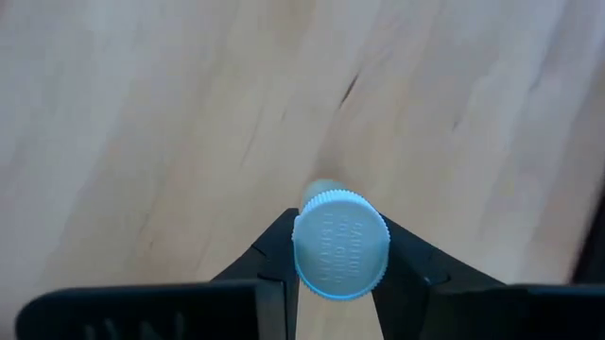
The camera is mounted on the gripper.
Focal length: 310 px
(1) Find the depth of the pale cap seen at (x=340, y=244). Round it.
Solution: Somewhere near 8 cm.
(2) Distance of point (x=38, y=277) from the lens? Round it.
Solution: Depth: 21 cm.
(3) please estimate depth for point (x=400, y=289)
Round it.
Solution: 7 cm, roughly.
